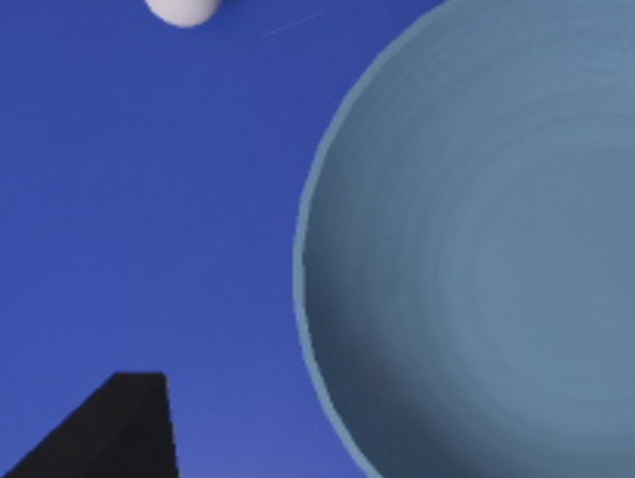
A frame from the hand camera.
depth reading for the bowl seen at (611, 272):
12 in
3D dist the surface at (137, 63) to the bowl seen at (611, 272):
7 in
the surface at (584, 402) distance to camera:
12 in
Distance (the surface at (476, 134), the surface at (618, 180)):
2 in
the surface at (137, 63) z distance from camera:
14 in
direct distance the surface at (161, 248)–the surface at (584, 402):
6 in
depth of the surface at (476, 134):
13 in
